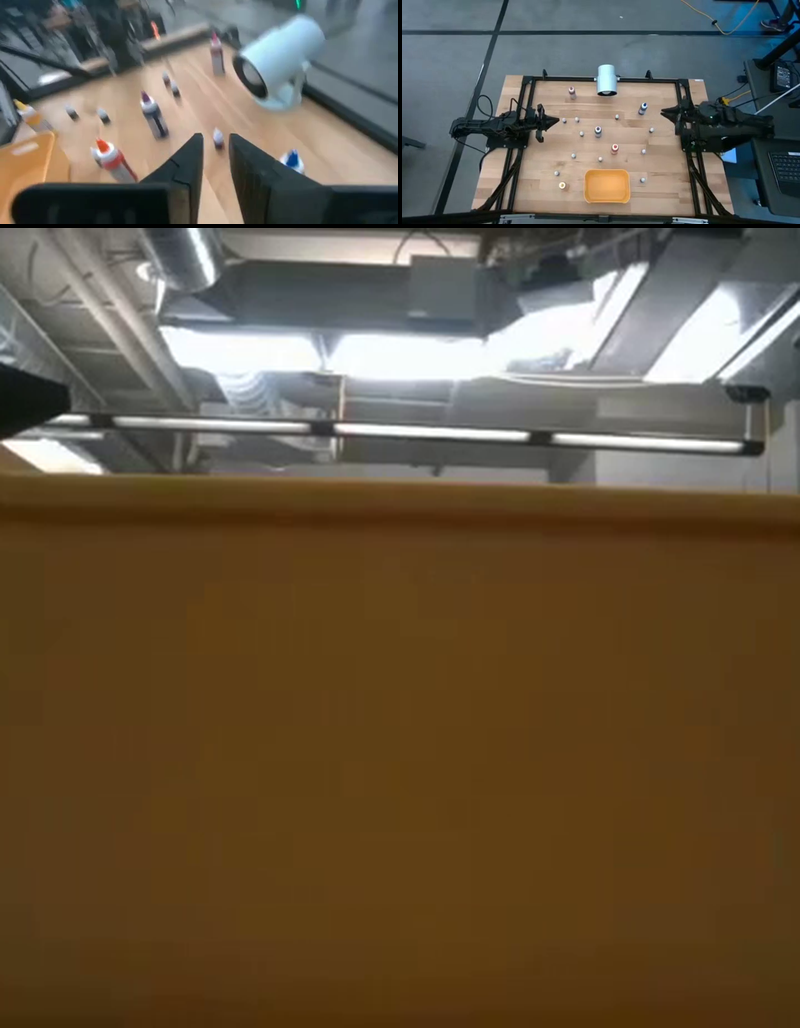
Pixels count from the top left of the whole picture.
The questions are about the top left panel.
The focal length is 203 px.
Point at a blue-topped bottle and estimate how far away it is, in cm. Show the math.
Pixel: (289, 158)
Edges: (284, 154), (303, 164)
Size in pixels = sqrt((303 - 284)^2 + (164 - 154)^2) = 21 px
True size ≈ 2.6 cm
Distance from the camera = focal length * true size / size in pixels = 203 * 2.6 / 21 = 25.1 cm
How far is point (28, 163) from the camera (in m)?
0.413
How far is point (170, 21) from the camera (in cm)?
387.0
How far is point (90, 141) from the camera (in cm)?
48.1
